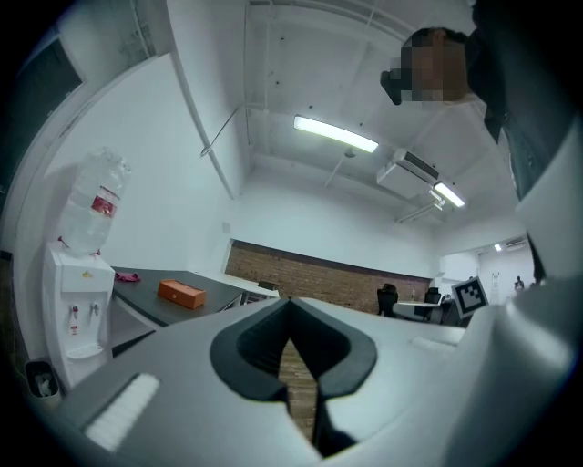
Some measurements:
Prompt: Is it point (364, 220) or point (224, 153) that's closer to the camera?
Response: Between point (364, 220) and point (224, 153), the one closer to the camera is point (224, 153).

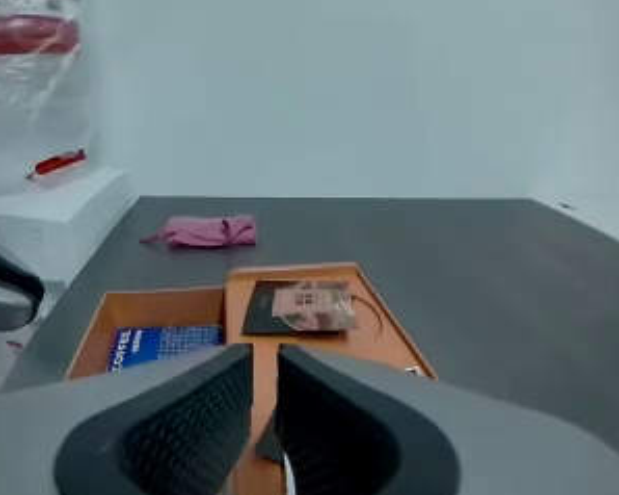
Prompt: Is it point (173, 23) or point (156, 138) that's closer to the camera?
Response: Between point (173, 23) and point (156, 138), the one closer to the camera is point (173, 23).

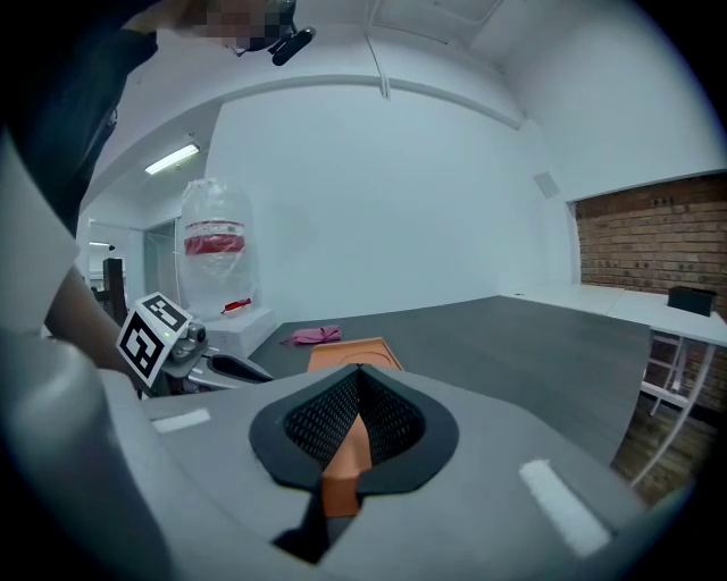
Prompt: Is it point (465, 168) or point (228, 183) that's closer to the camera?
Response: Between point (465, 168) and point (228, 183), the one closer to the camera is point (228, 183).

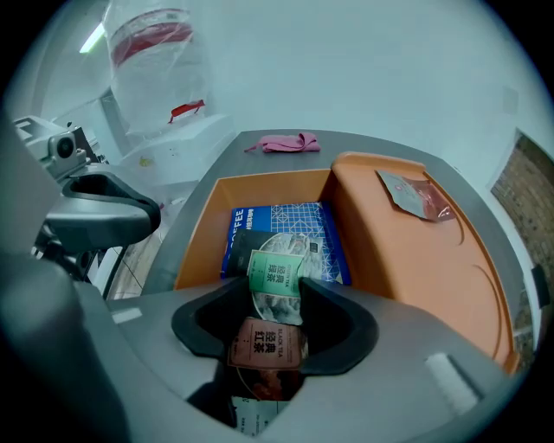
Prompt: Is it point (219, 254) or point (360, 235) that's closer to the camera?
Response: Between point (219, 254) and point (360, 235), the one closer to the camera is point (360, 235).

